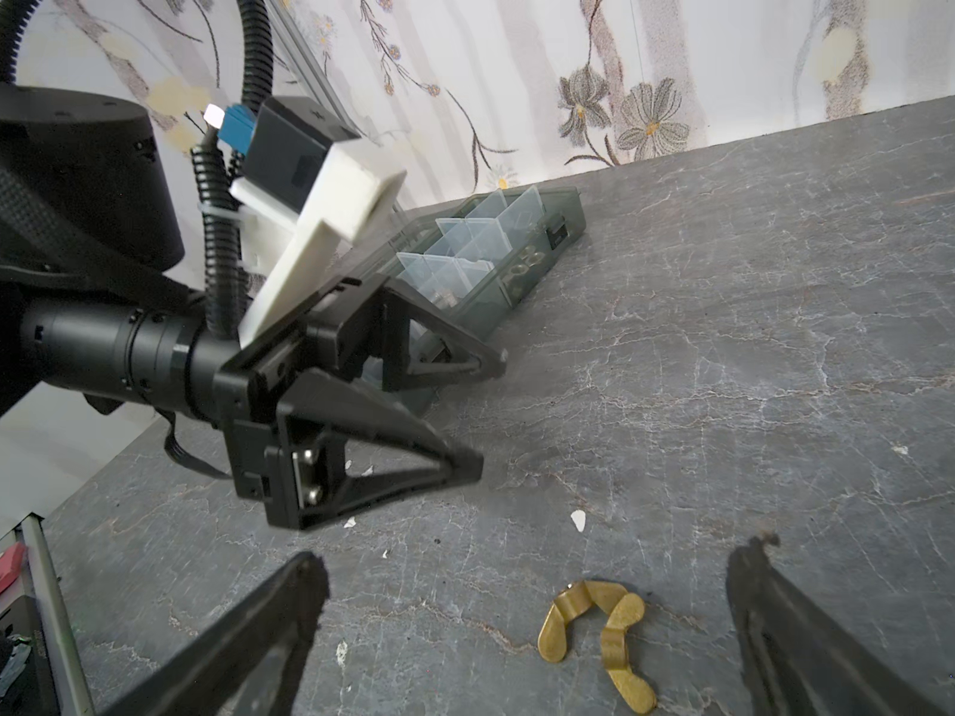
- dark organizer box position in the image: (492, 249)
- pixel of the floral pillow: not in the image
